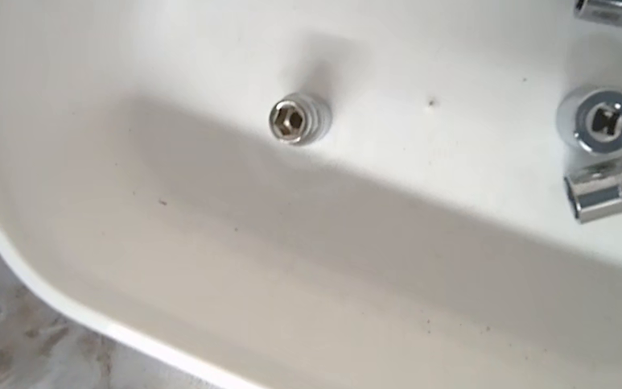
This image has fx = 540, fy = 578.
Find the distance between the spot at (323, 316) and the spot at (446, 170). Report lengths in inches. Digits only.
2.5
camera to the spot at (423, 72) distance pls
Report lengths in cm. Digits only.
18.4
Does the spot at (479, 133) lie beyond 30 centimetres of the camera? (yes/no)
No
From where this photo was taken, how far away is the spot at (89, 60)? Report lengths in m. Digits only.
0.185
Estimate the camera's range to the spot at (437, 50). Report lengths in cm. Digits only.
18.2
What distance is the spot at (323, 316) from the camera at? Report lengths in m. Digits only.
0.183
